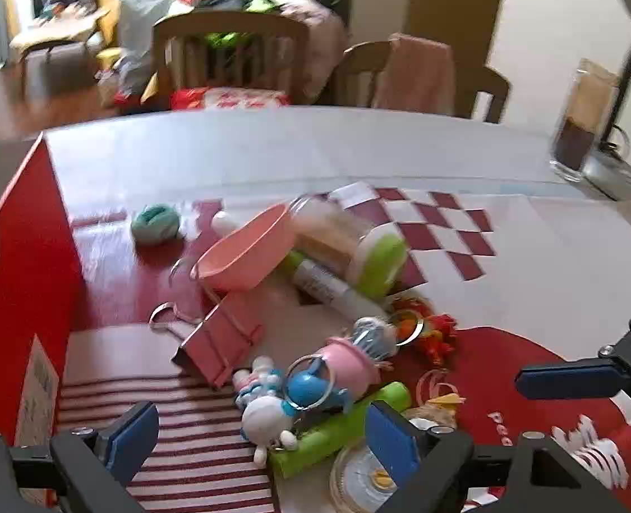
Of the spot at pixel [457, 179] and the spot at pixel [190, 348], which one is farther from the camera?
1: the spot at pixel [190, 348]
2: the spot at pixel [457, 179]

2

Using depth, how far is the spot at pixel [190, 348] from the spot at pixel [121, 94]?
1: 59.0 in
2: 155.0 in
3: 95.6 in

3

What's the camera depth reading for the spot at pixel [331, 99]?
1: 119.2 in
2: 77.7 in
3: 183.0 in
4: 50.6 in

2

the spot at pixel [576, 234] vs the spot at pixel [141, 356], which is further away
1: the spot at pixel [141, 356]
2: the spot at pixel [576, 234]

2

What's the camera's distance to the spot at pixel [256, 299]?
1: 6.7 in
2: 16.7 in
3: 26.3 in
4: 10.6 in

4

